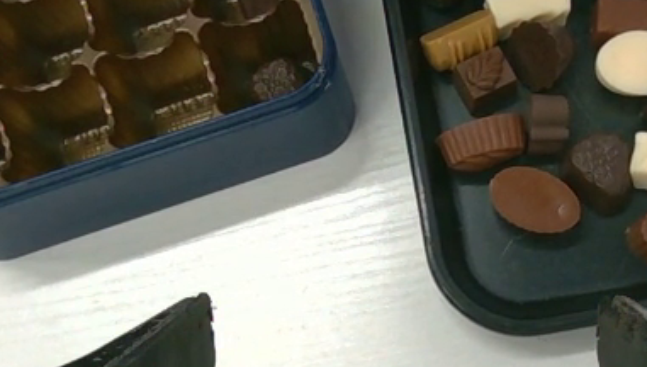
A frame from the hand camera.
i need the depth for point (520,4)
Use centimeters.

It's roughly 31.1 centimeters from the lens.

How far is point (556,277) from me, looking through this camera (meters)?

It's 0.292 meters away.

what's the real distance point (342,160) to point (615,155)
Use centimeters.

It's about 11.6 centimeters.

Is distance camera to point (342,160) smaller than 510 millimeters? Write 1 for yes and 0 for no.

1

